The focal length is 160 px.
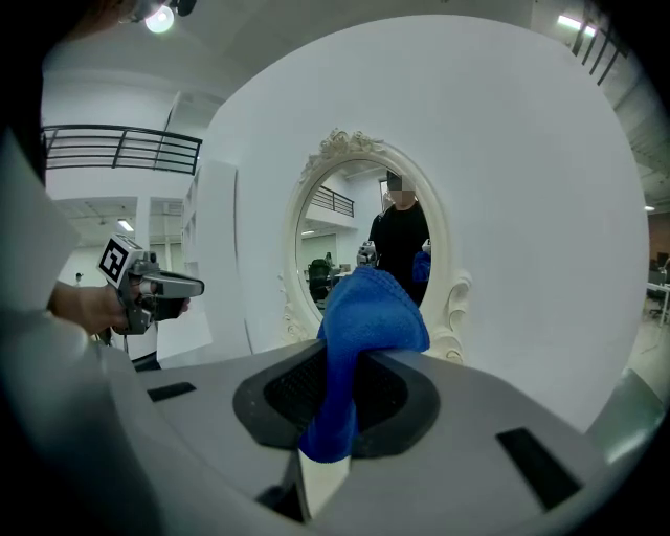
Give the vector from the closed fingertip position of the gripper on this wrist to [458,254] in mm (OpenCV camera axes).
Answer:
(260, -73, 179)

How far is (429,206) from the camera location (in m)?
0.31

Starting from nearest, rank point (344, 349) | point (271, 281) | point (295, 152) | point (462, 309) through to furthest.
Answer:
1. point (344, 349)
2. point (462, 309)
3. point (295, 152)
4. point (271, 281)

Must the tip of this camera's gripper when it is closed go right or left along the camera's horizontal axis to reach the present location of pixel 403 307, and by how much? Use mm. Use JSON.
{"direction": "right", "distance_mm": 52}

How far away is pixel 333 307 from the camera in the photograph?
0.10m

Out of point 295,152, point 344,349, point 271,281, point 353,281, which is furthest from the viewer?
point 271,281

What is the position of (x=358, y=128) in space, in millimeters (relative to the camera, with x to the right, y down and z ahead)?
(63, -405, 382)

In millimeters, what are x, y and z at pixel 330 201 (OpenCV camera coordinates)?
(-24, -213, 512)

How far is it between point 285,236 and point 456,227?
1.755ft

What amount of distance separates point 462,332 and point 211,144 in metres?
2.02

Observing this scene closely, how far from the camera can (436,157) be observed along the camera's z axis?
11.47 inches

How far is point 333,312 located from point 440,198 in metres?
0.34

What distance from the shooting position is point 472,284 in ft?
0.90

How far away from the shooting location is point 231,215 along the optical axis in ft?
3.05

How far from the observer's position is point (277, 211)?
0.64m

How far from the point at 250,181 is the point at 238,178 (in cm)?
24.3

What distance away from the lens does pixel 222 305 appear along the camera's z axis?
87.2cm

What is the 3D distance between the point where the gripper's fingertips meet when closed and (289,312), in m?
0.56

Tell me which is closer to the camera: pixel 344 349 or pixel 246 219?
pixel 344 349

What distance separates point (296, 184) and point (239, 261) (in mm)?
719

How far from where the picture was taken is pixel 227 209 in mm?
906

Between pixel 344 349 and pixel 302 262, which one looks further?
pixel 302 262

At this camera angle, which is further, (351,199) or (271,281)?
(271,281)

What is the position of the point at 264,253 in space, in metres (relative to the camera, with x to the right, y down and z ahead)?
(-0.362, -0.053, 0.744)

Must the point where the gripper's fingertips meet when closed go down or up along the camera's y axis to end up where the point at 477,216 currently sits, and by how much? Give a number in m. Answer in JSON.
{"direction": "up", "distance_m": 0.155}

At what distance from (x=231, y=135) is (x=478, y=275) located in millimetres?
1841

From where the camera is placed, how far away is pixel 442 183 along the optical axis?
0.29 m
